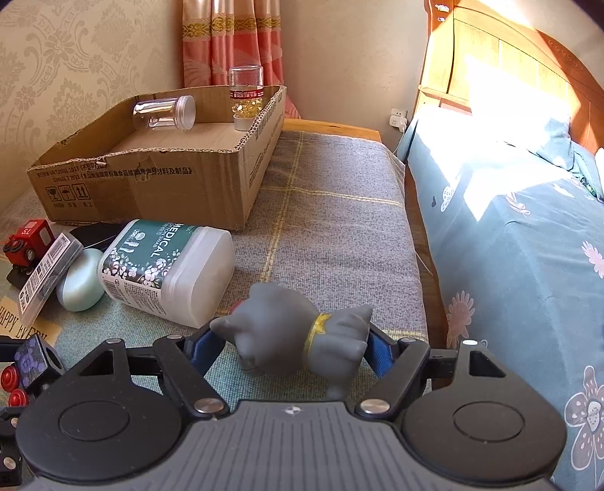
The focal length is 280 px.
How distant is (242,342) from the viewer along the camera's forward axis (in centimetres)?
11.4

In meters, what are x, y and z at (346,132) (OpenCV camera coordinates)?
(0.087, -0.202, 0.410)

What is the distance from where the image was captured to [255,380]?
0.155 metres

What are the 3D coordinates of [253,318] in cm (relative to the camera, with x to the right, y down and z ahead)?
(-1.7, 2.5, 11.7)

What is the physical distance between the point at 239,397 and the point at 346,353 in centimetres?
7.7

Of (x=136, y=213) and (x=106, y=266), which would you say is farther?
(x=136, y=213)

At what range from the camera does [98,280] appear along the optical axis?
17.7 centimetres

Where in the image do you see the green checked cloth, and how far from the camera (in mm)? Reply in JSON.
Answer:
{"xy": [332, 227], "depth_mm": 247}

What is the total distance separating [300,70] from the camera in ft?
3.758

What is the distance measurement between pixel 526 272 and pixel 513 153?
696mm

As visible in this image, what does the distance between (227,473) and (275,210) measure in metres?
0.240

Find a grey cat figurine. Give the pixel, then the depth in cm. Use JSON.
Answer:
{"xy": [291, 332], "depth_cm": 11.6}

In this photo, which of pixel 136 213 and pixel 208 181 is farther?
pixel 136 213

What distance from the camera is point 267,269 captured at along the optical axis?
213mm

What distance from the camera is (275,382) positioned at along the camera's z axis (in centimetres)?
15.5

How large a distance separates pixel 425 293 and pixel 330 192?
2.410ft

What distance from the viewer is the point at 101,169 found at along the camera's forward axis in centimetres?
18.9

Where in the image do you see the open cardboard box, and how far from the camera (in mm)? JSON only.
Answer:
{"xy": [159, 178], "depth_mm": 196}

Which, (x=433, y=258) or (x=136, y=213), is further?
(x=433, y=258)

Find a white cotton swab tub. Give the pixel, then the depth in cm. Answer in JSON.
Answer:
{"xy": [166, 268], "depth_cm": 15.5}

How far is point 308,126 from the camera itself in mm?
417
